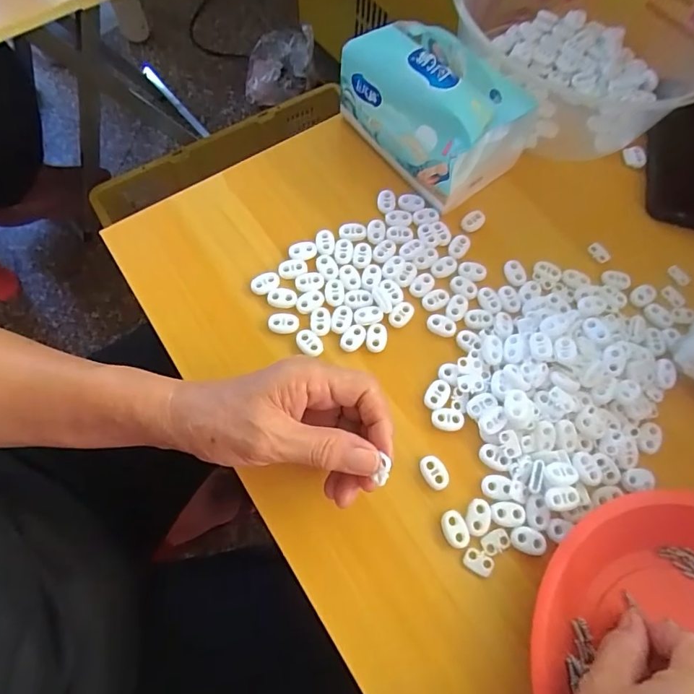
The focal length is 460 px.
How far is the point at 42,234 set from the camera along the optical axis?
3.143ft

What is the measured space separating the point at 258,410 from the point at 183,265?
172mm

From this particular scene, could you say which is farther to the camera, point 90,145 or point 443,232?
point 90,145

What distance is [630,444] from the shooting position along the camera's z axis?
319mm

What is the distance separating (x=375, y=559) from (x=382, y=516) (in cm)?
2.6

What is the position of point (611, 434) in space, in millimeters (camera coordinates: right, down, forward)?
(183, 60, 319)

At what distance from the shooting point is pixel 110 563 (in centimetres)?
36.7

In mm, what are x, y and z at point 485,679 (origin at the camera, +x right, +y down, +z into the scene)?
(83, 197, 286)

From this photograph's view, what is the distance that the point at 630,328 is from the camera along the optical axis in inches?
13.85

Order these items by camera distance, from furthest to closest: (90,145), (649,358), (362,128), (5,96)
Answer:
(90,145)
(5,96)
(362,128)
(649,358)

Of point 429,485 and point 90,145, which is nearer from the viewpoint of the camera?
point 429,485

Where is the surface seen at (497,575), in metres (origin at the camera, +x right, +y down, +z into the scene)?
(0.096, 0.144, 0.301)

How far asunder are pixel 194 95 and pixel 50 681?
45.45 inches

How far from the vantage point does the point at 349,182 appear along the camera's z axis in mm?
390

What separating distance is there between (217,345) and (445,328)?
0.174m

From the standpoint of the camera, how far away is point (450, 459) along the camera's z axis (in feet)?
1.054

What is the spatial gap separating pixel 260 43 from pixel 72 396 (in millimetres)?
1078

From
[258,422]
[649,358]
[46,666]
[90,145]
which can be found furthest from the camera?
[90,145]

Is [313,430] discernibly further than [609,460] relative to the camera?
No

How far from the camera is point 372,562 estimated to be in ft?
0.999

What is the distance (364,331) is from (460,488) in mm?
127

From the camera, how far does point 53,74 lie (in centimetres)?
107.0

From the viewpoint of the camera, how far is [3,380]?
28.4cm
